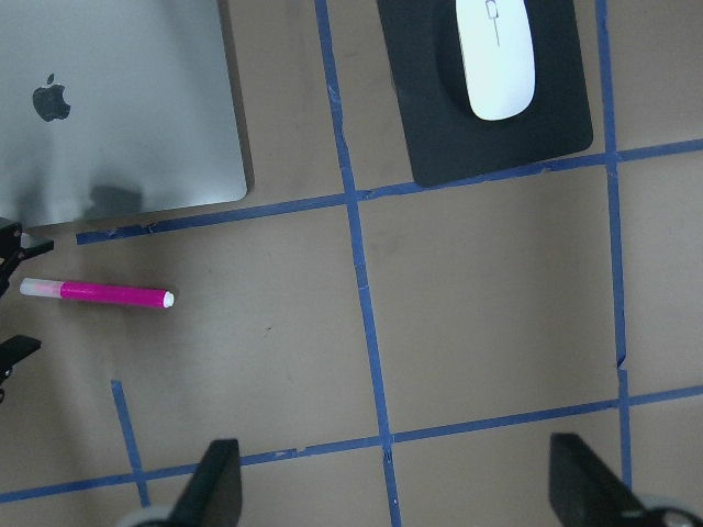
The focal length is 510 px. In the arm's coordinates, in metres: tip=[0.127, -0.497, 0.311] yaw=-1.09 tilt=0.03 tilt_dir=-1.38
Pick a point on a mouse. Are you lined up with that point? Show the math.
Mouse: pixel (494, 26)
Where the gripper would land: (359, 289)
Error right in the image ≈ 0.113 m
Error up in the image ≈ 0.219 m
Image right, in the arm's axes = (cos(yaw), sin(yaw)) = (cos(-1.09), sin(-1.09)) = (0.462, -0.887)
Image up, in the arm's axes = (-sin(yaw), cos(yaw)) = (0.887, 0.462)
Move = error right × image right + error up × image up = 0.113 × (0.462, -0.887) + 0.219 × (0.887, 0.462) = (0.246, 0.001) m
Target = tip + move = (0.127, -0.497) + (0.246, 0.001) = (0.373, -0.496) m
Distance to move = √(0.246² + 0.001²) = 0.246 m
Lined up (within 0.02 m)? 0.246 ≥ 0.02, so no
